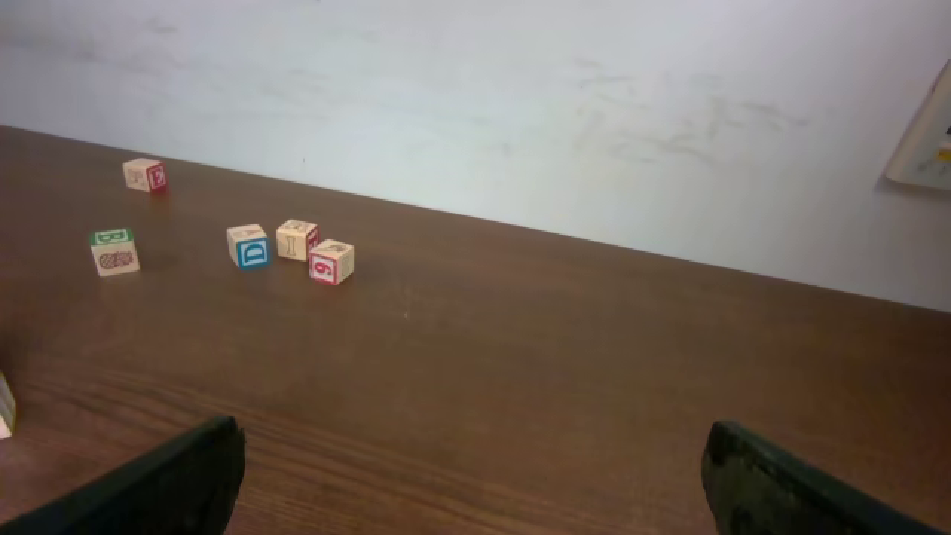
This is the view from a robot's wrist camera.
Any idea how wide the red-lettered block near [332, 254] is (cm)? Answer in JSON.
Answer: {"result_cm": 4.1}
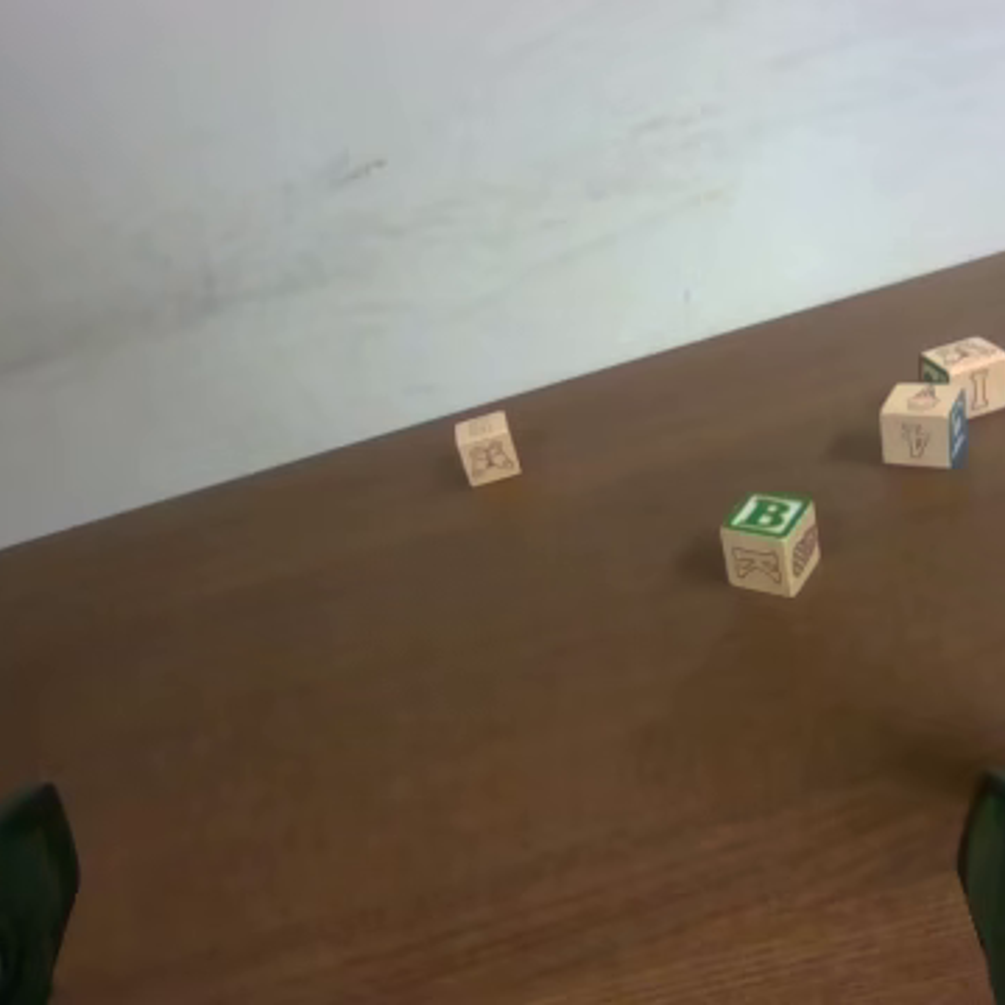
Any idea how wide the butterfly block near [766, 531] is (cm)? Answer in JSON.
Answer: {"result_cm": 4.1}
